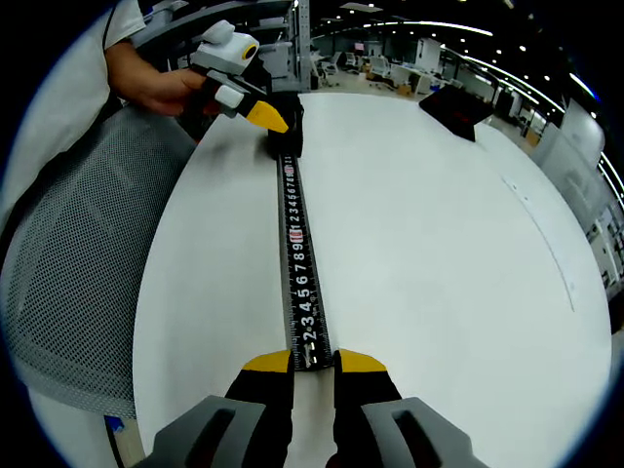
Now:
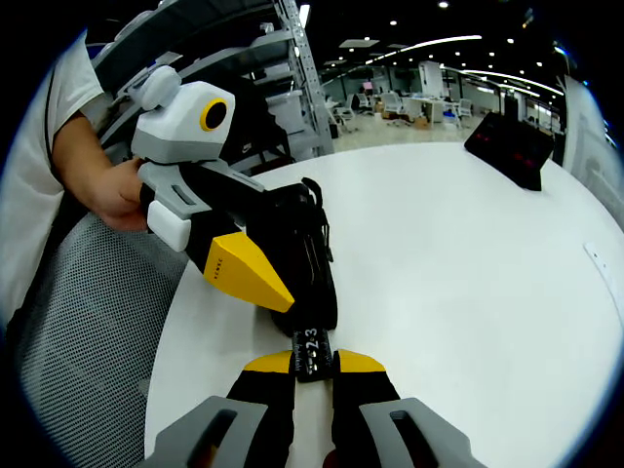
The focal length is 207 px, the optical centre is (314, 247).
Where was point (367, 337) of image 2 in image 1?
[317, 162]
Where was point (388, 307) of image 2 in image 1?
[330, 154]
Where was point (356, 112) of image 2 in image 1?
[340, 69]
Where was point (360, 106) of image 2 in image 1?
[346, 64]
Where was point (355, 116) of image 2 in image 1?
[338, 72]
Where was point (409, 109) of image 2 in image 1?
[396, 76]
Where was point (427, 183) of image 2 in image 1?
[373, 115]
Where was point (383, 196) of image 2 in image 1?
[339, 116]
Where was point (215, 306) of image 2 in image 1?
[225, 157]
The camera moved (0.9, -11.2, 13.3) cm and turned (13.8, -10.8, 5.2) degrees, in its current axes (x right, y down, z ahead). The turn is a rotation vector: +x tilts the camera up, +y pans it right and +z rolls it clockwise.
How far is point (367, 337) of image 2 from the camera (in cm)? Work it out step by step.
In image 1: (317, 162)
Lens distortion: too large to triangulate
Estimated depth ≈ 13.1 cm
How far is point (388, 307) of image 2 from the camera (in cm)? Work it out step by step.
In image 1: (330, 154)
Lens distortion: too large to triangulate
Estimated depth ≈ 14.4 cm
